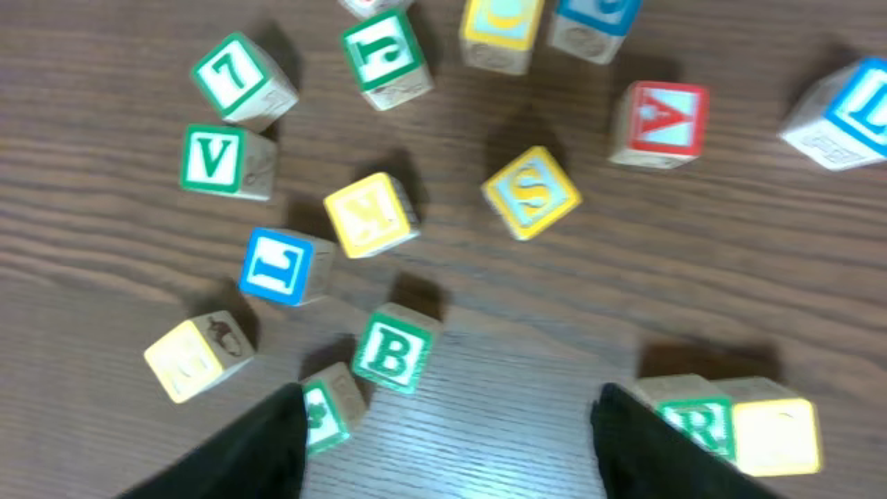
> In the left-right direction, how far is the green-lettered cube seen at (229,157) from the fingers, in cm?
Close to 9.9 centimeters to the left.
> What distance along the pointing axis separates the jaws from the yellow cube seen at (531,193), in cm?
11.1 centimeters.
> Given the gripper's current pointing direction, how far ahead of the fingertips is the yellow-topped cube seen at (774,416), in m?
Roughly 0.062 meters.
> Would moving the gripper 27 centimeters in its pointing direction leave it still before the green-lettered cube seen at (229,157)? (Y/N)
N
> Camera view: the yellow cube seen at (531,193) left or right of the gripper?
For the yellow cube seen at (531,193), it's right.
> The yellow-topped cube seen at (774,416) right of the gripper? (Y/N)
Y
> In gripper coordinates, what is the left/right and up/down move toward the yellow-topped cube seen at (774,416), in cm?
The gripper should go 13.3 centimeters to the right and 6.8 centimeters down.
